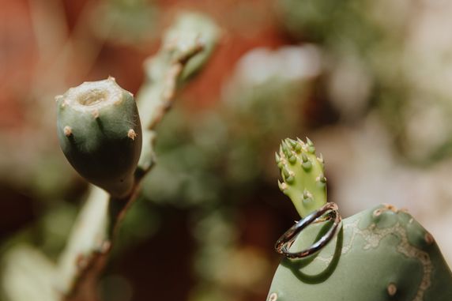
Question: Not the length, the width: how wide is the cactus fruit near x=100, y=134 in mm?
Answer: approx. 24 mm

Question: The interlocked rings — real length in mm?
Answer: approx. 21 mm

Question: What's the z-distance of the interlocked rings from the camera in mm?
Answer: approx. 274 mm

